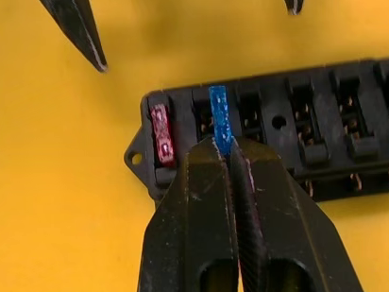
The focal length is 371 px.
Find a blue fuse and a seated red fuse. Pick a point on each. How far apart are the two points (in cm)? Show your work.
Blue fuse: at (219, 116), depth ~ 10.5 cm
Seated red fuse: at (161, 133), depth ~ 11.6 cm
Difference in the image plane ~ 1.8 cm
Depth difference = 11.6 - 10.5 = 1.1 cm
Straight-line distance = sqrt(difference in the image plane**2 + depth difference**2) = sqrt(1.8**2 + 1.1**2) = 2.1 cm
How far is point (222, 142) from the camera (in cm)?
10.0
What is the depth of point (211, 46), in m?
0.160
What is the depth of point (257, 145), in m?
0.094
